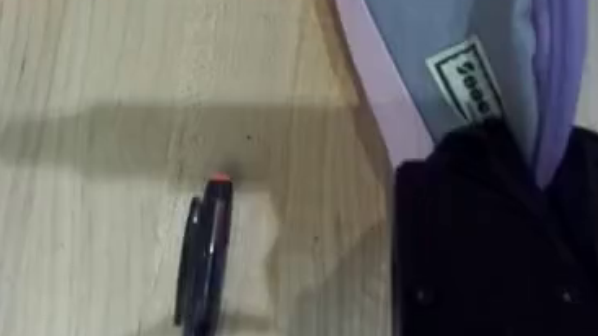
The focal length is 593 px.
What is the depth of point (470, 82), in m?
0.192
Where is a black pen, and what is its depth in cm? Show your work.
Position in the image: (204, 281)
Endpoints: (179, 273), (223, 279)
Span in pixels = √((223 − 179)² + (279 − 273)²) = 44 px
True span ≈ 1.6 cm
Distance = focal length × true span / span in pixels = 593 × 1.6 / 44 = 21.6 cm
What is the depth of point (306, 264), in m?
0.237
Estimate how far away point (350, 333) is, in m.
0.236
